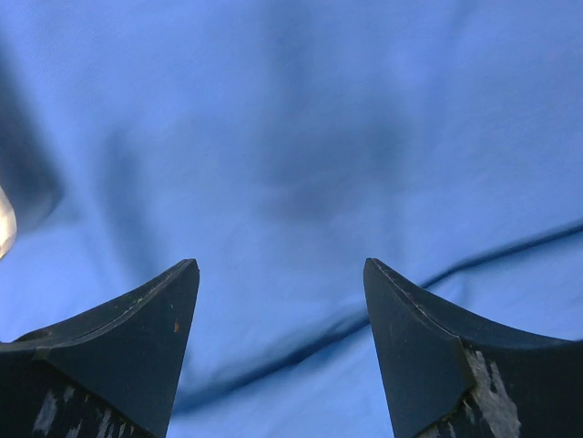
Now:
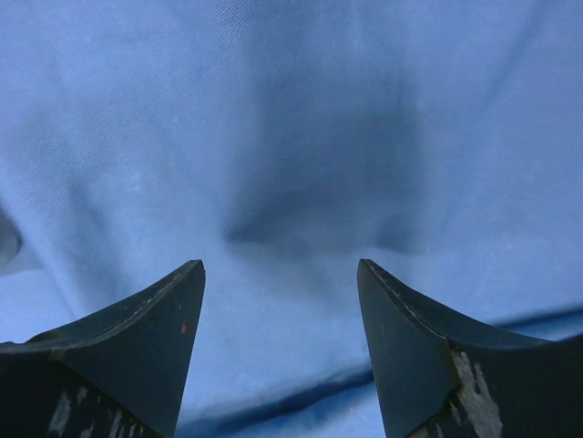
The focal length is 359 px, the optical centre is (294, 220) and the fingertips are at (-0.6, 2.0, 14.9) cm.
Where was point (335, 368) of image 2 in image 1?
[338, 316]
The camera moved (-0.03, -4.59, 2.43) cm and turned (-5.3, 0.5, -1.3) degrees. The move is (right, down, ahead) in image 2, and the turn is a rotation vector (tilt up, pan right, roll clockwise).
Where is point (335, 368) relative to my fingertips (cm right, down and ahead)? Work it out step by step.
In image 1: (338, 316)
Lens distortion: small
With the camera's turn undone = (338, 316) rotated by (5.3, -0.5, 1.3) degrees = (332, 282)
Parallax in y = 282 − 368 = -86 px
Pixels from centre = 282 − 220 = 62 px
Depth = (focal length × move down − pixels from centre × move ahead) / parallax = (359 × (-4.59) − 62 × 2.43) / (-86) = (-1647.81 − 150.66) / (-86) = -1798.47 / (-86) = 20.9 cm
Right of the camera = (x − centre x) × depth / focal length = (335 − 294) × 20.9 / 359 = 2.4 cm
Down from the camera = (y − centre y) × depth / focal length = (368 − 220) × 20.9 / 359 = 8.6 cm
From the fingertips = (right, down, depth) − fingertips = (2.4, 8.6, 20.9) − (-0.6, 2.0, 14.9) = (3.0, 6.6, 6.0) cm
Would closing now pinch that exact spot? no
